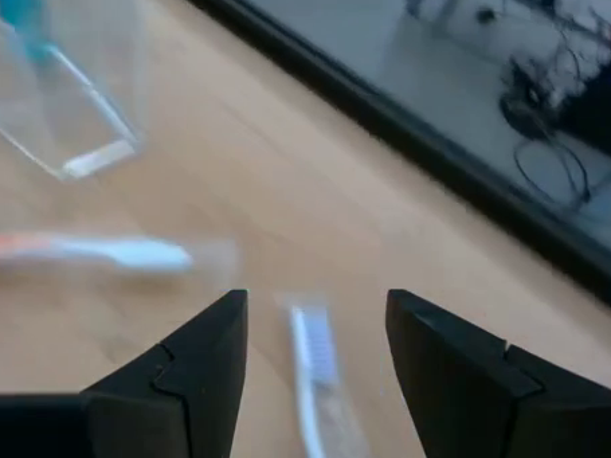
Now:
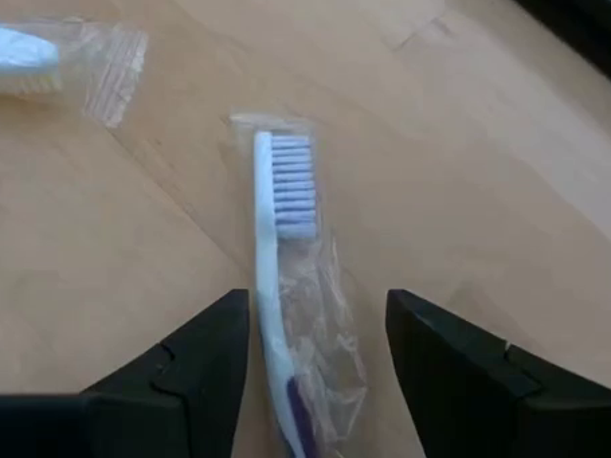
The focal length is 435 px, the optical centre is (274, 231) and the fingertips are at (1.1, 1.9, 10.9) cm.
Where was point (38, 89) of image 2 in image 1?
[169, 277]
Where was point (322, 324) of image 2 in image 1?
[347, 446]
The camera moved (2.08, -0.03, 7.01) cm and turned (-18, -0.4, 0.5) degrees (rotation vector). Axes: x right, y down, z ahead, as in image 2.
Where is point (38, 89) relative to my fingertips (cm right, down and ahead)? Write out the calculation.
Same point in image 1: (169, 277)
Lens distortion: small
With the camera's turn undone = (169, 277) rotated by (18, 0.4, -0.5) degrees = (170, 140)
Parallax in x = 170 - 38 = 132 px
Pixels from centre = 170 - 274 = -104 px
Depth = (focal length * move right - pixels from centre * move ahead) / parallax = (435 * 2.08 - (-104) * 7.01) / 132 = (904.8 - (-729.04)) / 132 = 1633.84 / 132 = 12.4 cm
Right of the camera ≈ -6.9 cm
Down from the camera ≈ -4.1 cm
From the fingertips = (right, down, depth) - fingertips = (-6.9, -4.1, 12.4) - (1.1, 1.9, 10.9) = (-8.0, -6.0, 1.5) cm
Would closing now pinch that exact spot? no
